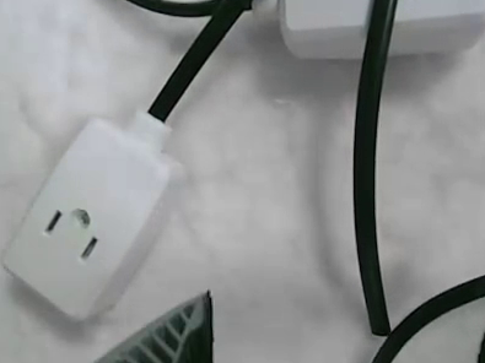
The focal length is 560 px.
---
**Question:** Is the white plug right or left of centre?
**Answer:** left

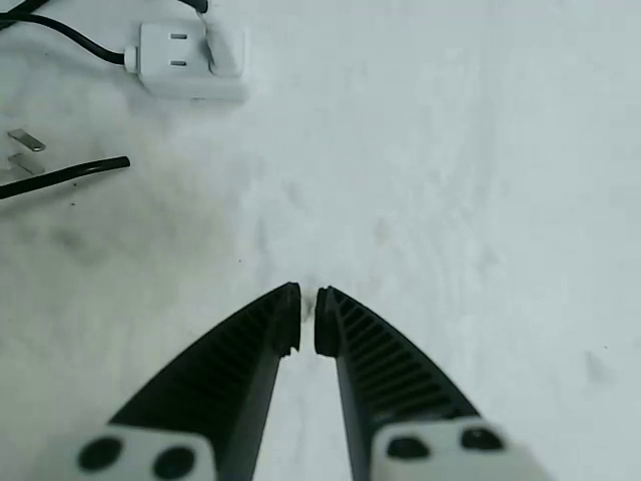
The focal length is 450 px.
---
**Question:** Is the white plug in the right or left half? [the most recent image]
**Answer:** left

